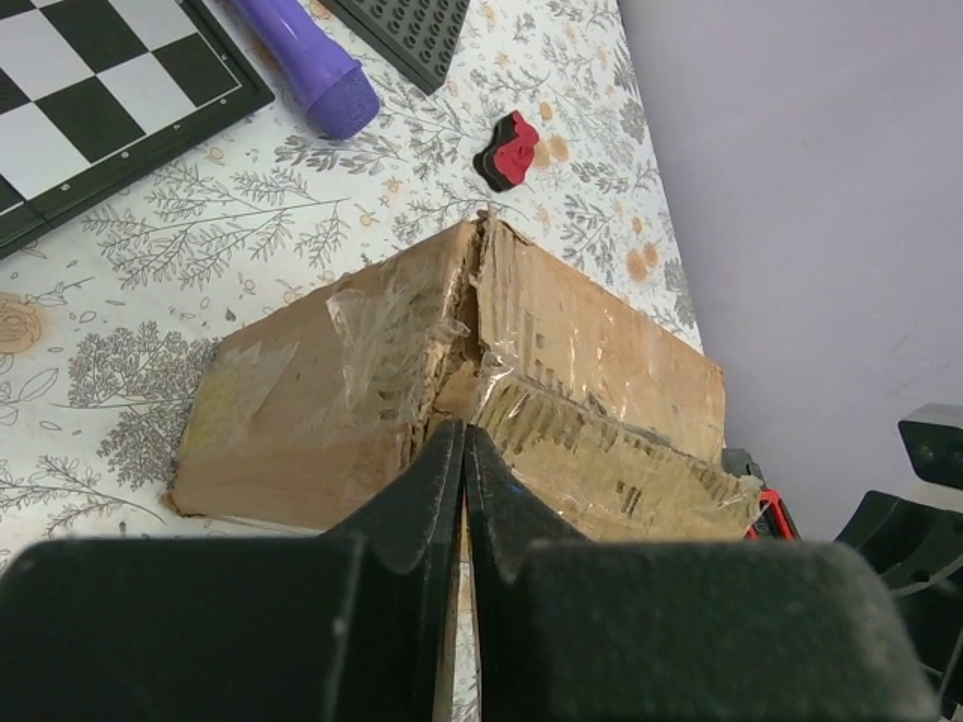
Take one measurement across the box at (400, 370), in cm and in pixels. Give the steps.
Actual span ≈ 25.6 cm
Opposite edges: (213, 364), (722, 383)
Apparent span = √((722 - 213)² + (383 - 364)²) = 509 px
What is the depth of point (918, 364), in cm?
62.6
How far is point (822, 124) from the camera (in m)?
0.65
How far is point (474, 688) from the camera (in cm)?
42.0
